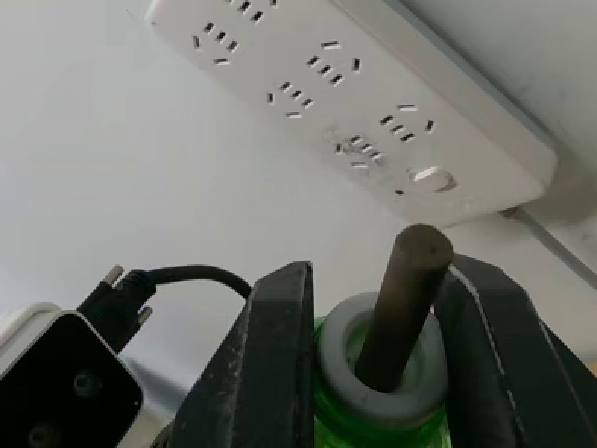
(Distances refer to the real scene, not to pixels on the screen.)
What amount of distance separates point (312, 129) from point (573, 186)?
0.136m

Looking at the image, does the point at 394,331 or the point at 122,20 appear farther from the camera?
the point at 122,20

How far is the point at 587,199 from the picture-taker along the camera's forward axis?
0.299 m

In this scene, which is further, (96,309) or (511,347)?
(96,309)

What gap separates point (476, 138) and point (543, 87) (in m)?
0.036

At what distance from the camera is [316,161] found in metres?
0.368

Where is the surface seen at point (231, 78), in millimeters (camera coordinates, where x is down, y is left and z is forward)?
(-71, 32, 288)

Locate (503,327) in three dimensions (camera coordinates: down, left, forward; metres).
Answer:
(0.013, -0.026, 0.074)

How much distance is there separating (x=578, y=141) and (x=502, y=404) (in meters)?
0.237

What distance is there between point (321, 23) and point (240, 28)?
0.040 metres

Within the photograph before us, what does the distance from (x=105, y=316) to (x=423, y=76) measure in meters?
0.154

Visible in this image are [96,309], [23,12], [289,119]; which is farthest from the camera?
[23,12]

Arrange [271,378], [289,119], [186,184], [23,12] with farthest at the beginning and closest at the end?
[186,184] > [23,12] > [289,119] > [271,378]

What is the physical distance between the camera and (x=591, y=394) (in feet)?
0.214

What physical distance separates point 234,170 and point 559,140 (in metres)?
0.223

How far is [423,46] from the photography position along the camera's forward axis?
231mm

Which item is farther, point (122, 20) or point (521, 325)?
point (122, 20)

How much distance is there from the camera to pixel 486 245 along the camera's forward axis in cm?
36.6

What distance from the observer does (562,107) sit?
0.256 m

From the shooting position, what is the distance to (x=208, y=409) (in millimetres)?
67

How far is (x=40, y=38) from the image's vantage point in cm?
39.5

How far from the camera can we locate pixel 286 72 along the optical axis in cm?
27.0

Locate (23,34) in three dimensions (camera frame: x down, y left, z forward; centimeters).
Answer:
(-12.8, 18.5, 40.0)
